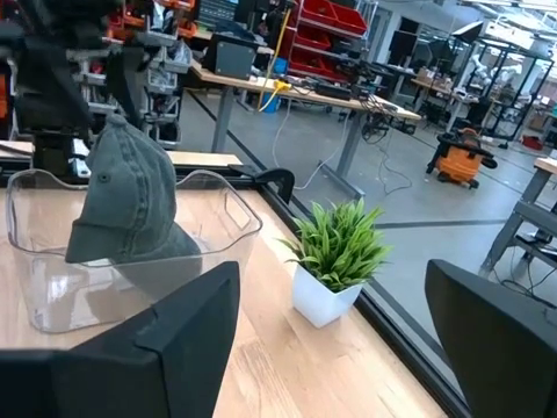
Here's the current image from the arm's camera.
(1) How far does pixel (x=20, y=55) lie from the point of view of this shot?
Solution: About 0.35 m.
(2) how far between pixel (x=204, y=110) and pixel (x=171, y=47)
Solution: About 1.86 m.
(3) What depth does the camera see pixel (x=420, y=43) at?
Solution: About 5.23 m.
(4) In terms of distance to the camera, which is greater: pixel (x=85, y=21) or pixel (x=204, y=110)?
Solution: Pixel (x=204, y=110).
(5) What is the distance between the camera and pixel (x=448, y=345)?
Solution: About 0.09 m.
(6) 0.9 m: is pixel (x=171, y=47) farther than that from the camera? (yes/no)
Solution: Yes.
